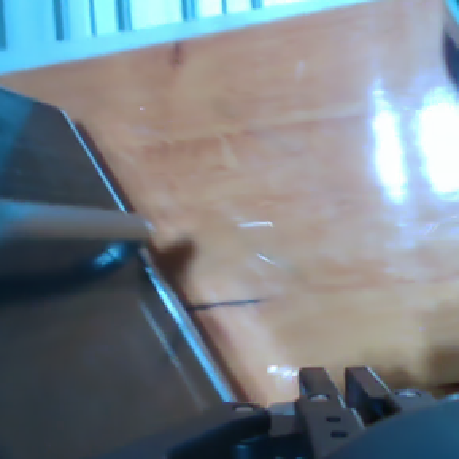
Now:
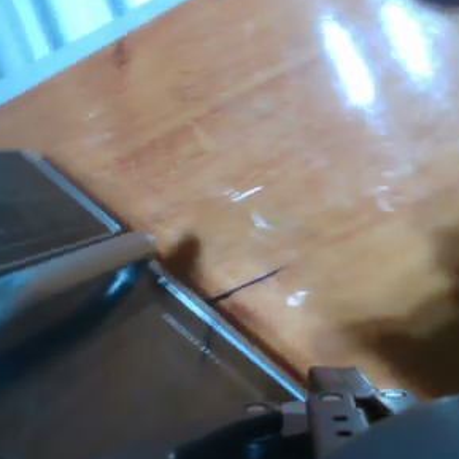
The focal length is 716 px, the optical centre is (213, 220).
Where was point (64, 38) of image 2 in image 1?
[130, 24]
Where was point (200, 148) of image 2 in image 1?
[223, 163]
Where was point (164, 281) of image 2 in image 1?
[150, 272]
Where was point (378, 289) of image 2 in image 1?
[342, 348]
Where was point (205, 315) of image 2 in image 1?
[179, 317]
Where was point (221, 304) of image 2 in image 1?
[197, 313]
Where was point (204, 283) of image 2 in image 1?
[187, 289]
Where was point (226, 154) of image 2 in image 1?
[244, 177]
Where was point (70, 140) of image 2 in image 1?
[106, 117]
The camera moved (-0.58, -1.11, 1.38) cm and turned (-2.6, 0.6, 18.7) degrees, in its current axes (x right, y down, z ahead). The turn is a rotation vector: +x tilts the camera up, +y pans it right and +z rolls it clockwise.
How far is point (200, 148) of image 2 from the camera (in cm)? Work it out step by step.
Match in image 1: (223, 163)
Lens distortion: small
With the camera's turn undone = (223, 163) rotated by (2.6, -0.6, -18.7) degrees = (191, 132)
Shift in y = 132 - 148 = -16 px
Pixels from centre = 132 - 220 = -88 px
Depth = (focal length * move down - pixels from centre * move ahead) / shift = (716 * (-1.11) - (-88) * 1.38) / (-16) = (-794.76 - (-121.44)) / (-16) = -673.32 / (-16) = 42.1 cm
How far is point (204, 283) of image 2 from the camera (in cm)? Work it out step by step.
Match in image 1: (187, 289)
Lens distortion: small
With the camera's turn undone = (187, 289) rotated by (2.6, -0.6, -18.7) degrees = (198, 263)
Shift in y = 263 - 283 = -20 px
Pixels from centre = 263 - 220 = 43 px
Depth = (focal length * move down - pixels from centre * move ahead) / shift = (716 * (-1.11) - 43 * 1.38) / (-20) = (-794.76 - 59.34) / (-20) = -854.1 / (-20) = 42.7 cm
